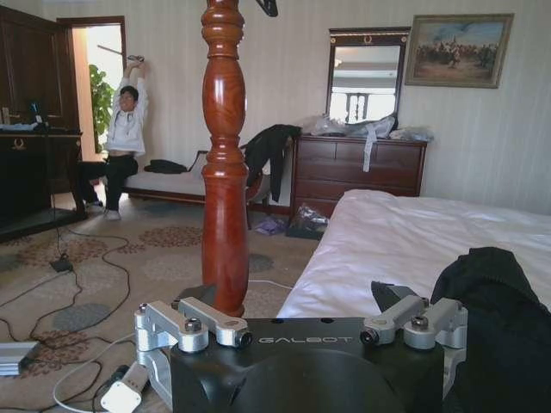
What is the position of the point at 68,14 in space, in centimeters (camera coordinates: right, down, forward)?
(-250.0, -235.6, 402.3)

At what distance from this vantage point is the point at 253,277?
2.163 m

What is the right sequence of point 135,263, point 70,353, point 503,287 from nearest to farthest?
point 503,287 → point 70,353 → point 135,263

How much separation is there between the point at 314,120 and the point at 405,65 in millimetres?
1038

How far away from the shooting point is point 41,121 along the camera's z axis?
2.752 metres

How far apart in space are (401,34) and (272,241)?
2266mm

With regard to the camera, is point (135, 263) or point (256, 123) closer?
point (135, 263)

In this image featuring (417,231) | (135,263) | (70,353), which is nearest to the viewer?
(417,231)

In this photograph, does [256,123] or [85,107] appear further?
[85,107]

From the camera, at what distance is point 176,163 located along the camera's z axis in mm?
4054

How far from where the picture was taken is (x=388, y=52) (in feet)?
10.559

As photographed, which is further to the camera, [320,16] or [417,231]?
[320,16]

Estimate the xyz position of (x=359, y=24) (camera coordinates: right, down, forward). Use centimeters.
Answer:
(79.6, -181.0, 326.9)

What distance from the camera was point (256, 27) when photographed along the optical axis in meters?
3.514

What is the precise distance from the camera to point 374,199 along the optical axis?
1.497 meters

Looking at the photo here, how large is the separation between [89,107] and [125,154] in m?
1.651

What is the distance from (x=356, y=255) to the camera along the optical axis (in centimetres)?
79.1

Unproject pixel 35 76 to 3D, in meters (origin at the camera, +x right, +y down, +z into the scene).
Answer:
(-2.751, -1.536, 3.825)

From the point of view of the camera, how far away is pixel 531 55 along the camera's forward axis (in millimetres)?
2976

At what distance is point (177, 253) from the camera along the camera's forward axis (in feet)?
8.206

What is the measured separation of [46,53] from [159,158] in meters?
1.752

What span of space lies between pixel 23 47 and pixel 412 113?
4223 mm

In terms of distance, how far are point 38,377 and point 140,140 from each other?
8.736ft
